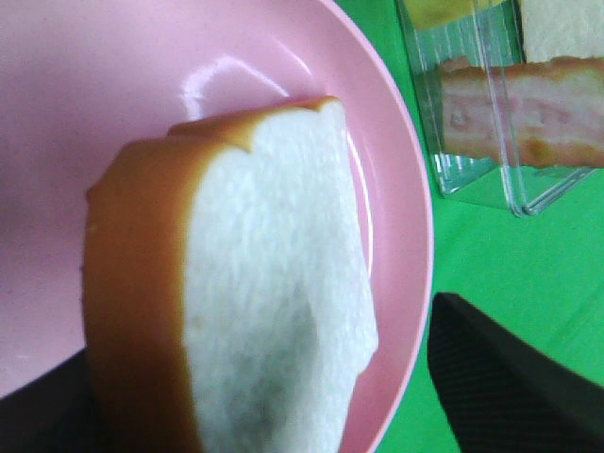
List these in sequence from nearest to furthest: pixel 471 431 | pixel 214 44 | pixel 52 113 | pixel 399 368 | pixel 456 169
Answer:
pixel 471 431
pixel 52 113
pixel 214 44
pixel 399 368
pixel 456 169

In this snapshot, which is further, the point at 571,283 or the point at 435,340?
the point at 571,283

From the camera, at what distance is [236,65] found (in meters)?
0.165

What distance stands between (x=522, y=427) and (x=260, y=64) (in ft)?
0.446

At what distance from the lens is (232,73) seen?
165mm

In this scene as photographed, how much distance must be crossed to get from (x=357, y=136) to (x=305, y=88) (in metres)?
0.030

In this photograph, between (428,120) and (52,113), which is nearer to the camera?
(52,113)

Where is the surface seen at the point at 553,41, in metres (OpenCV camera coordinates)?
(0.148, -0.096, 0.275)

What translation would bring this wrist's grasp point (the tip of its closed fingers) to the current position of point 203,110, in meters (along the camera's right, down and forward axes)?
(-0.034, -0.065, 0.042)

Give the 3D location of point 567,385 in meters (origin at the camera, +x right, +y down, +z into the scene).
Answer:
(0.044, 0.029, 0.077)

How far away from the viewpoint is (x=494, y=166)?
0.217 meters

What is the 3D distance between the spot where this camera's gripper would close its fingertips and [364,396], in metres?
0.098

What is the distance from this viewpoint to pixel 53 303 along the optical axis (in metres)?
0.140

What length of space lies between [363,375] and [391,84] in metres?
0.125

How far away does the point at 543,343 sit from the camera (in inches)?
12.84

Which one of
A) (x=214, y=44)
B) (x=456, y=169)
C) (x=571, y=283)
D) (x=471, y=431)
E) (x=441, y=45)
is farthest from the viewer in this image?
(x=571, y=283)

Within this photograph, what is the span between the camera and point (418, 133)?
0.246 meters

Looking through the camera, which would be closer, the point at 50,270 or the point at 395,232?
the point at 50,270

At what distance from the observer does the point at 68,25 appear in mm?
136

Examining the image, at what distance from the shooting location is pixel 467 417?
100 millimetres

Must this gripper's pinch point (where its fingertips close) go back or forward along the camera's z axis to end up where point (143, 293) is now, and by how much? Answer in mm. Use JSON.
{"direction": "back", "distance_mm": 58}

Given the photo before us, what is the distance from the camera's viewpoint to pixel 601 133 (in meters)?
0.171

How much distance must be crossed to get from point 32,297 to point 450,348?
0.117 m

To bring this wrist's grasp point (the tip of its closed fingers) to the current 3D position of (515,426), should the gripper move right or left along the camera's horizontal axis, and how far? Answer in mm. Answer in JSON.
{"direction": "right", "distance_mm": 36}

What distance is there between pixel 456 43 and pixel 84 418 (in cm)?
20.8

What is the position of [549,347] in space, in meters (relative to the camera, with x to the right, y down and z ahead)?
(0.176, 0.100, 0.332)
